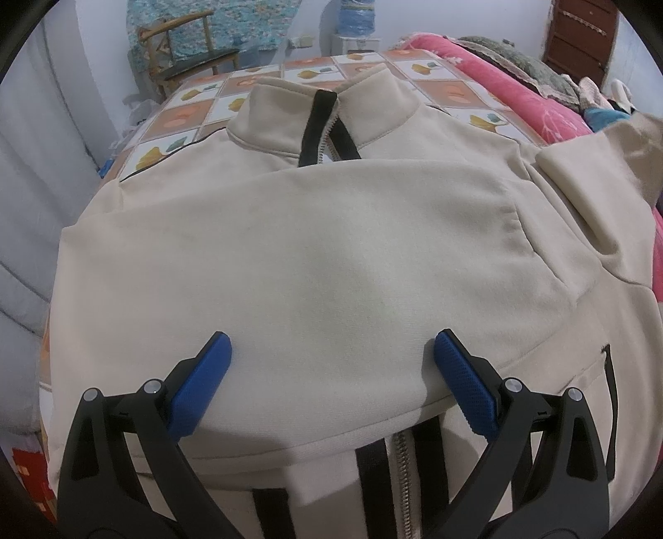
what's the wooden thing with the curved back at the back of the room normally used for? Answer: sitting on
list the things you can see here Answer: there's a cream garment, a fruit-patterned cover, a pink blanket, a wooden chair, a blue water jug, a brown door and a grey curtain.
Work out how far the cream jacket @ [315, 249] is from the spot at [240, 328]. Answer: 0.054 m
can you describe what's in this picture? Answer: a two-fingered gripper with blue pads is held over a cream zip-up garment with black trim, laid out on a surface with a checked fruit pattern in a white-walled room.
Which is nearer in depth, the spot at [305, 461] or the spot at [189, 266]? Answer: the spot at [305, 461]
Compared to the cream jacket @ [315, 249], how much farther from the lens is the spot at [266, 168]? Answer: 0.043 m
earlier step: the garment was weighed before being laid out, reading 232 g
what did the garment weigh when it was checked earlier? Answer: it weighed 232 g.
